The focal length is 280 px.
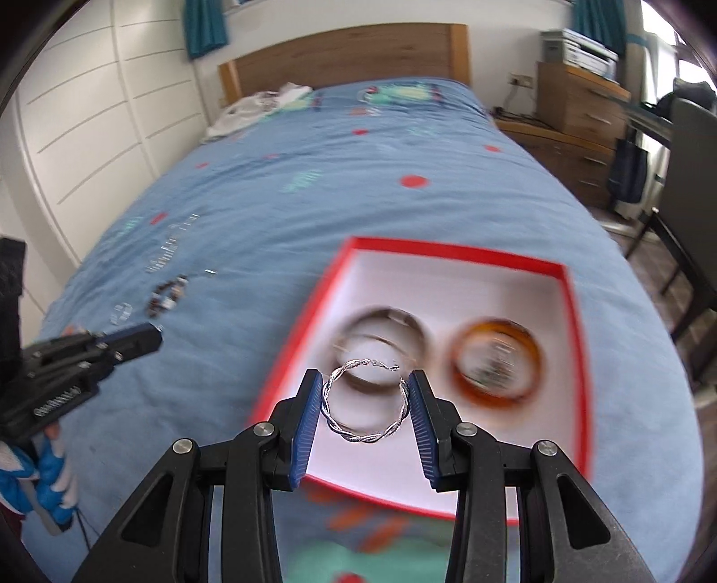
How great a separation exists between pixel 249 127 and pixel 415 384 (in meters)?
1.393

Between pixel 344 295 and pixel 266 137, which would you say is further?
pixel 266 137

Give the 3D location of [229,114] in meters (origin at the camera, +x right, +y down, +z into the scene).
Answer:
(-0.764, -1.078, 1.140)

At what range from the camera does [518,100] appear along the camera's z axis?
1.168 m

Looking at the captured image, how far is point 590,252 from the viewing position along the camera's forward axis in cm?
25.7

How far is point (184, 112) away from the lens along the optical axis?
4.047 ft

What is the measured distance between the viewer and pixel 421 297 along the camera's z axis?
244mm

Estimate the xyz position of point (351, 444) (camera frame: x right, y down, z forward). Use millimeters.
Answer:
(-9, 95, 172)

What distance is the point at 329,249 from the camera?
30.5 cm

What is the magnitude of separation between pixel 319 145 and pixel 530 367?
2.181 feet

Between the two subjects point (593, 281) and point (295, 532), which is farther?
point (593, 281)

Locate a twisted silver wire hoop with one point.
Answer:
(365, 402)

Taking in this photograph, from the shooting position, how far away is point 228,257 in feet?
1.049

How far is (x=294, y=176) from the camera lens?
477mm

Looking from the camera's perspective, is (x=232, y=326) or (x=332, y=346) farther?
(x=232, y=326)

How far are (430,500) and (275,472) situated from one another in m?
0.126

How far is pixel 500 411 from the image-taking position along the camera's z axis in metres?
0.168

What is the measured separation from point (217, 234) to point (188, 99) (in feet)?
6.191

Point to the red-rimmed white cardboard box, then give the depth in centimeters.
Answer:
(466,252), 22.8 centimeters
